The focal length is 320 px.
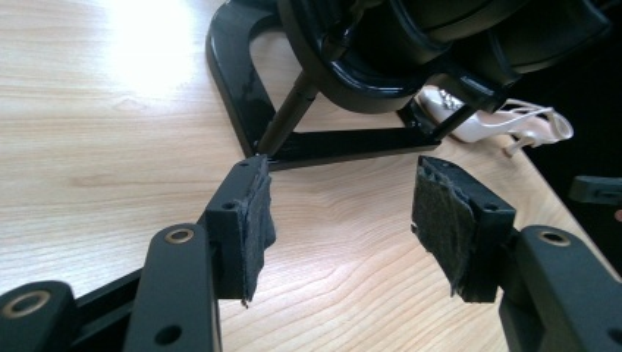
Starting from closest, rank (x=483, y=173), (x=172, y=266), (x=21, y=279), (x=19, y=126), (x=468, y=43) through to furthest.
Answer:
(x=172, y=266) < (x=21, y=279) < (x=19, y=126) < (x=468, y=43) < (x=483, y=173)

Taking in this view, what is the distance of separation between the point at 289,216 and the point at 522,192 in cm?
40.2

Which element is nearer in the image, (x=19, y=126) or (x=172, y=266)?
(x=172, y=266)

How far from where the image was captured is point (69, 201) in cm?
17.1

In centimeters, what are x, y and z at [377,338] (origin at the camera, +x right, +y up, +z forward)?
(4.6, -11.3, 22.1)

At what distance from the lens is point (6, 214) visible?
0.510 feet

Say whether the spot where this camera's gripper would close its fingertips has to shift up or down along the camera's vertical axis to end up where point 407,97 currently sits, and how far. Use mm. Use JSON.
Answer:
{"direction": "up", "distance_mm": 53}

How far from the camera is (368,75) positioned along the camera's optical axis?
7.48 inches

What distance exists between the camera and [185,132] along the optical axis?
23.3 cm

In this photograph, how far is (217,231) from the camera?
0.075 m

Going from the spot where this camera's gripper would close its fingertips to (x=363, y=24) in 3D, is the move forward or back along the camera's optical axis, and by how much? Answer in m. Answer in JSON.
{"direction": "forward", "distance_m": 0.080}

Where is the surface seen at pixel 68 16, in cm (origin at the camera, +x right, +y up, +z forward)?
(-18.1, 11.9, 23.5)

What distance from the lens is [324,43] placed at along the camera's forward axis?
172mm

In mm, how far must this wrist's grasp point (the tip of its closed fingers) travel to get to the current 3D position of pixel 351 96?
90

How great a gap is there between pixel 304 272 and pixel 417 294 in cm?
10.5

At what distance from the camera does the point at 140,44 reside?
0.836 feet

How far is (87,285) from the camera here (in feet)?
0.512

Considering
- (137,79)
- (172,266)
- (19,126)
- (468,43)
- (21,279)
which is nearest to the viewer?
(172,266)

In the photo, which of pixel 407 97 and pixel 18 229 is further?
pixel 407 97

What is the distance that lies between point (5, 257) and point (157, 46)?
18.8cm

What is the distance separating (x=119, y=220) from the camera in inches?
7.05

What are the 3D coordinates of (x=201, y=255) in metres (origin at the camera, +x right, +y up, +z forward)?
(-0.022, -0.016, 0.064)

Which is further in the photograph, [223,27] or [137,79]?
[223,27]

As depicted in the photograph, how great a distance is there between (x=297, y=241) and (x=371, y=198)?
97 millimetres

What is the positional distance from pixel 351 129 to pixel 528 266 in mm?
264

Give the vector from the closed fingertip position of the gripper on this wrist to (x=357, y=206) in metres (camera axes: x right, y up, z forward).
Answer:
(0.031, -0.024, 0.170)

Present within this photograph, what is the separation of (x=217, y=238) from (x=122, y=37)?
24.9 cm
